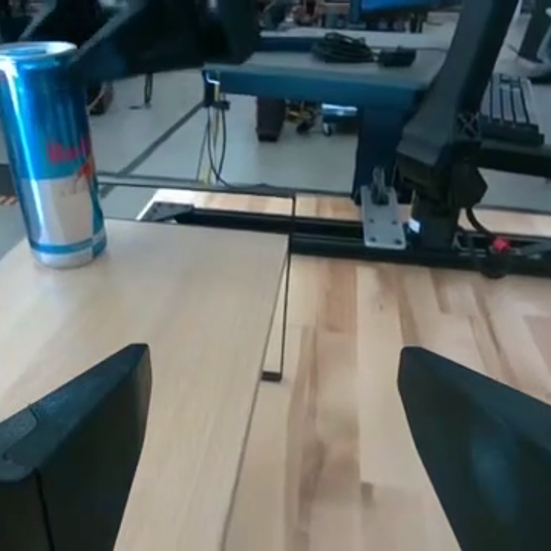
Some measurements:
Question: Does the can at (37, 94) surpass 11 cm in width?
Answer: no

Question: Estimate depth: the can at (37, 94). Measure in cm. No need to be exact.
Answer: Roughly 27 cm from the viewpoint.

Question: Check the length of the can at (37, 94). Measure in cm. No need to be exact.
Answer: Approximately 14 cm.

